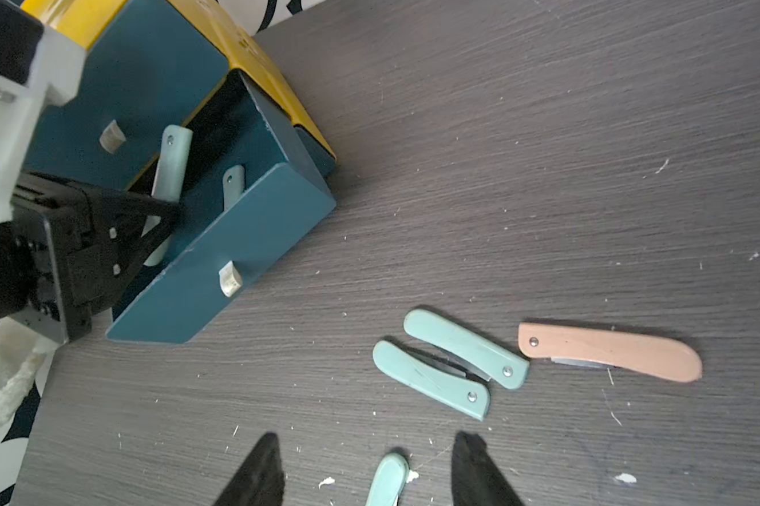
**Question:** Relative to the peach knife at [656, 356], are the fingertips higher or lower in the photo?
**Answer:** lower

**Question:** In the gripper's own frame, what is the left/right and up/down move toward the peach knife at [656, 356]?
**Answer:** 16.7 centimetres right; 7.9 centimetres down

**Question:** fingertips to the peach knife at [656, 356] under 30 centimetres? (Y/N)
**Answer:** Y

